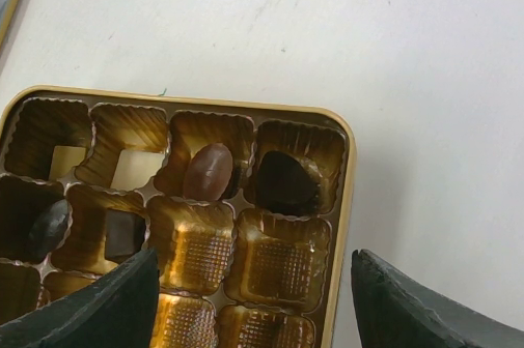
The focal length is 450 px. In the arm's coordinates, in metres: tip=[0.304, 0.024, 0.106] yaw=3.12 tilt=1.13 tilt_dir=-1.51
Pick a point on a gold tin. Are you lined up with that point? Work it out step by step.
Gold tin: pixel (249, 260)
Spot straight below the gripper: (282, 279)
Error right in the picture ≈ -0.017 m
Error up in the picture ≈ 0.011 m
Picture right, in the arm's axes = (cos(yaw), sin(yaw)) = (cos(3.12), sin(3.12)) = (-1.000, 0.022)
Picture up, in the arm's axes = (-sin(yaw), cos(yaw)) = (-0.022, -1.000)
Move = error right × picture right + error up × picture up = -0.017 × (-1.000, 0.022) + 0.011 × (-0.022, -1.000) = (0.017, -0.011) m
New position = tip + move = (0.304, 0.024) + (0.017, -0.011) = (0.321, 0.013) m
Length of the move = √(0.017² + (-0.011)²) = 0.02025 m
Lined up (within 0.02 m)? 0.02025 ≥ 0.02, so no
